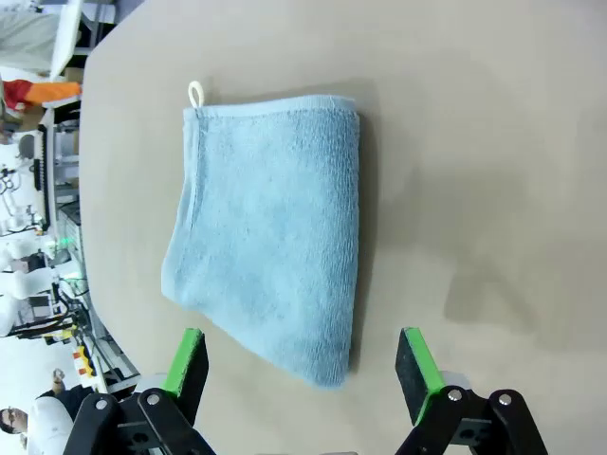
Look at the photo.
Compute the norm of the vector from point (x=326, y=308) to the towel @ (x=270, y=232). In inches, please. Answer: About 2.4 inches apart.
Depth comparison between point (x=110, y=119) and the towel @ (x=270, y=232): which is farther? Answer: Point (x=110, y=119), it's more distant.
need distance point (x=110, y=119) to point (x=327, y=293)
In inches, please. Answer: Best guess: 18.6 inches.
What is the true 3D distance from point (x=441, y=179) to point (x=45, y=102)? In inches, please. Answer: It's about 147.4 inches.
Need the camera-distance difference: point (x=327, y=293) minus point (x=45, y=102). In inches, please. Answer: -91.2 inches.
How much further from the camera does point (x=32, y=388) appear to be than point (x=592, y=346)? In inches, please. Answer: 83.4 inches.
